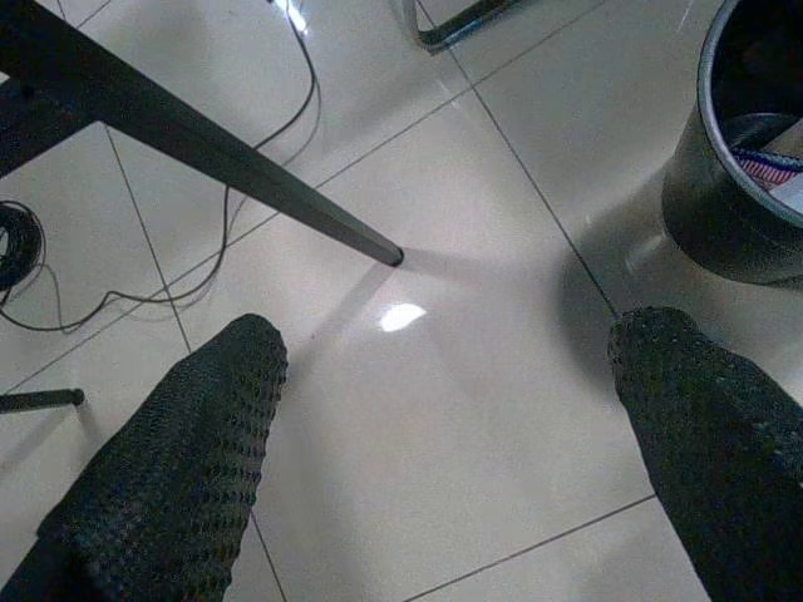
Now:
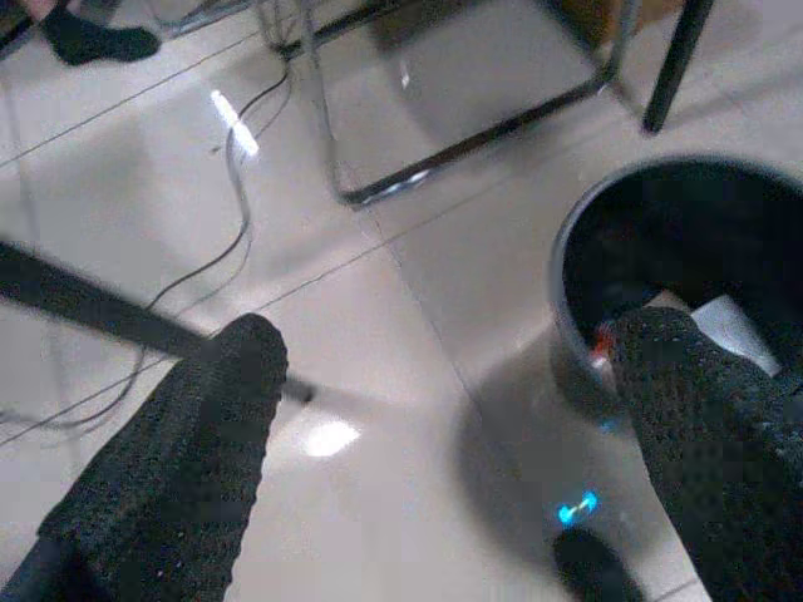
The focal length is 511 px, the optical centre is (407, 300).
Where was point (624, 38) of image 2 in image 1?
out of view
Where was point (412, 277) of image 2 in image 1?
[502, 123]
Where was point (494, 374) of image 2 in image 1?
[600, 223]
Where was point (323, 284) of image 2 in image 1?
[404, 138]
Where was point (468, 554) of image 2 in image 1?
[573, 406]
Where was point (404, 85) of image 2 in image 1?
out of view
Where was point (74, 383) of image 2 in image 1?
[168, 258]
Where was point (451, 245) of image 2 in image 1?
[546, 82]
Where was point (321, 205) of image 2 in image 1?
[396, 49]
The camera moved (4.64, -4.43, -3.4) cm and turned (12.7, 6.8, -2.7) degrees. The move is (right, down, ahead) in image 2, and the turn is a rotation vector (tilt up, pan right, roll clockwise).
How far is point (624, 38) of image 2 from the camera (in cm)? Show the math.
Same point in image 1: out of view, so can't triangulate
Depth by eye ≈ 76.7 cm
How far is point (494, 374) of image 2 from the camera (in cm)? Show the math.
Same point in image 1: (600, 223)
Lens distortion: small
With the camera's turn undone = (600, 223) rotated by (-12.7, -6.8, 2.7) degrees = (533, 345)
Parallax in x = 533 - 494 = 39 px
Pixels from centre = 533 - 407 = 126 px
Depth = (focal length · move right - pixels from centre · move ahead) / parallax = (511 · 4.64 - 126 · (-3.4)) / 39 = (2371.04 - (-428.4)) / 39 = 2799.44 / 39 = 71.8 cm
